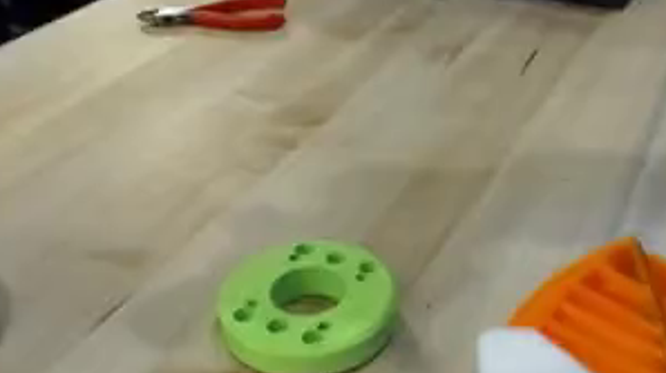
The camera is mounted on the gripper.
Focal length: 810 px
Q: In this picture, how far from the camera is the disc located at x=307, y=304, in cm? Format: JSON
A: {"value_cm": 42.6}
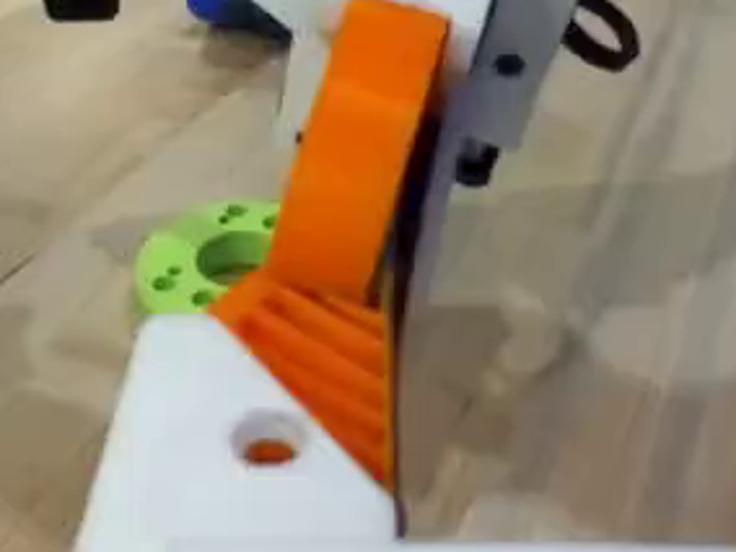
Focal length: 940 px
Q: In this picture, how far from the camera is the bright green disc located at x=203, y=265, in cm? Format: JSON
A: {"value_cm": 41.8}
